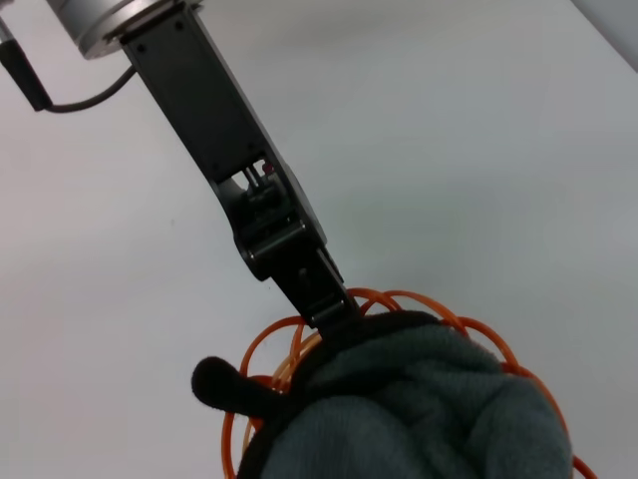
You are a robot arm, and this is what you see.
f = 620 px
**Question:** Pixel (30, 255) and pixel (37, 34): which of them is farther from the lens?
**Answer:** Pixel (37, 34).

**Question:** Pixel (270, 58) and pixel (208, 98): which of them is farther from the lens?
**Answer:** Pixel (270, 58).

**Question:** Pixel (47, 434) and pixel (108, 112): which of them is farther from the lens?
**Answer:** Pixel (108, 112).

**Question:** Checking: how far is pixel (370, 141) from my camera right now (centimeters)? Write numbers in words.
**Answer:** Forty-three centimetres.

